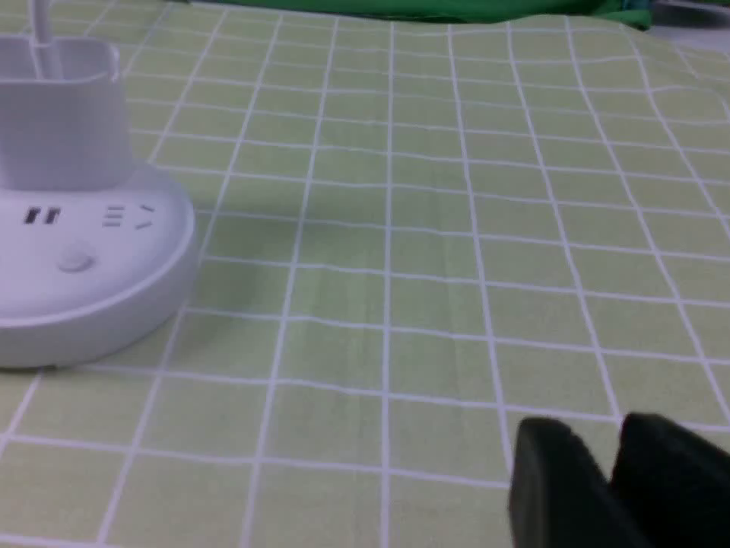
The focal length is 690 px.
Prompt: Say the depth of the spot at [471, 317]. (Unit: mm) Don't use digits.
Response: Three hundred thirty-six millimetres

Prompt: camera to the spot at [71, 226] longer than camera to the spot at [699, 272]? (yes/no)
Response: No

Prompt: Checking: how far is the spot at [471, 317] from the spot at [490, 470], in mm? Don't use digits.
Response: Eighty-six millimetres

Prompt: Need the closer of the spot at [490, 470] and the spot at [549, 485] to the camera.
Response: The spot at [549, 485]

